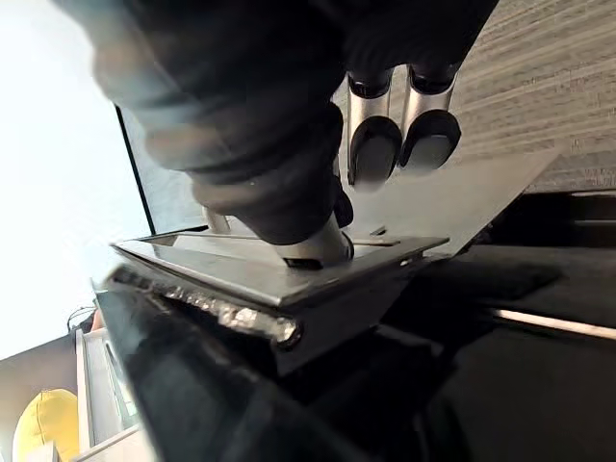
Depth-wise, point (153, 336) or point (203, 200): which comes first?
Point (203, 200).
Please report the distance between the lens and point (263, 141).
72 millimeters.
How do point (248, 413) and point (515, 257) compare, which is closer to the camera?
Point (248, 413).
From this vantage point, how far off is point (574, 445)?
74 millimeters.
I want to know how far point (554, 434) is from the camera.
78 millimeters.
